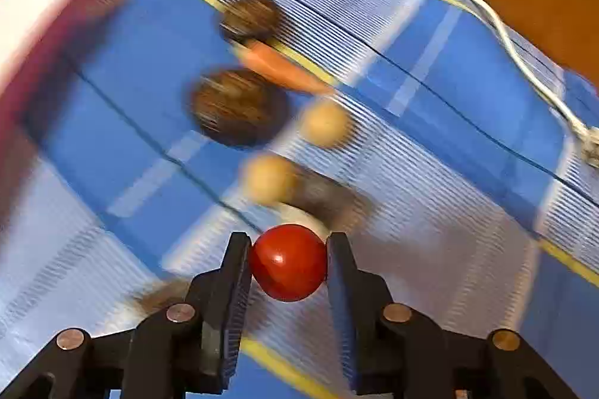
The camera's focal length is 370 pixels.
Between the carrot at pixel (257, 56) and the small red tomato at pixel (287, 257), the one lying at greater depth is the carrot.
